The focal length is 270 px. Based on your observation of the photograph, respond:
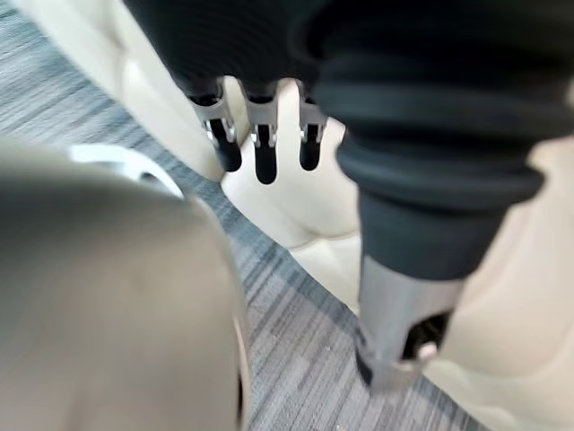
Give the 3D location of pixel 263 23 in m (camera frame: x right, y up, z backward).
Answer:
(-0.007, 0.043, -0.059)

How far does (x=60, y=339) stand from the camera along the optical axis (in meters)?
0.109

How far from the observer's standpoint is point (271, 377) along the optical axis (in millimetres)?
616

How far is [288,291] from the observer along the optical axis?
67.6cm

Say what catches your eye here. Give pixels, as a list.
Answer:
- sofa (296, 206)

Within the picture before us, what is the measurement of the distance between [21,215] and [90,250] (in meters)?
0.030

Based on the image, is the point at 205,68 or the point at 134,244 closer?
the point at 205,68

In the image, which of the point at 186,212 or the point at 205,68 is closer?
the point at 205,68

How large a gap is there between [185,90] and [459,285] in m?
0.111

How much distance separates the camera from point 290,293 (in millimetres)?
678

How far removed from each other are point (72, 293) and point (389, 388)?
13.3cm

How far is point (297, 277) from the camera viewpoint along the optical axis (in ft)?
2.274

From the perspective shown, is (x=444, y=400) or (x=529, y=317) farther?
(x=444, y=400)

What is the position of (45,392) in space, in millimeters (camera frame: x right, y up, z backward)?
(-91, -62, -98)

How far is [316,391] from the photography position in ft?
2.159

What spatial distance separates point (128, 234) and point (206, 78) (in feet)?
0.353

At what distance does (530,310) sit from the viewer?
1.296 feet

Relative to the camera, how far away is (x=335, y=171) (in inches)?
12.52
